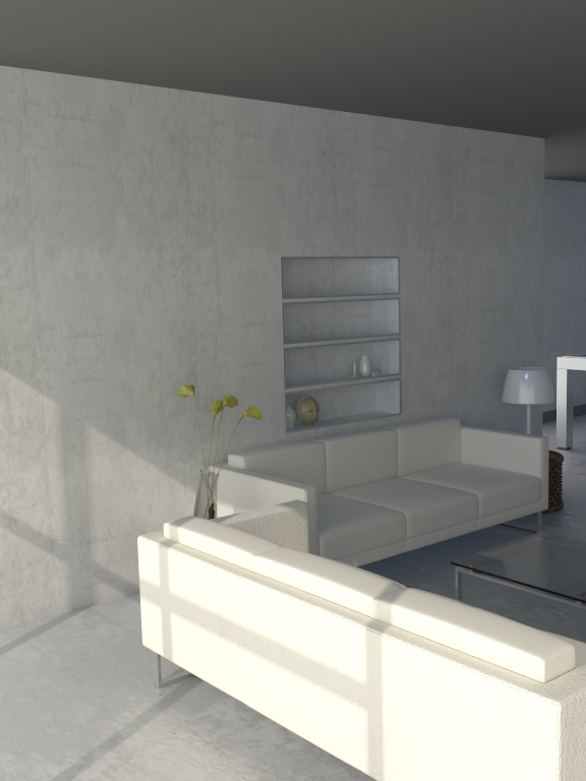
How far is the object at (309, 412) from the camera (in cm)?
532.4
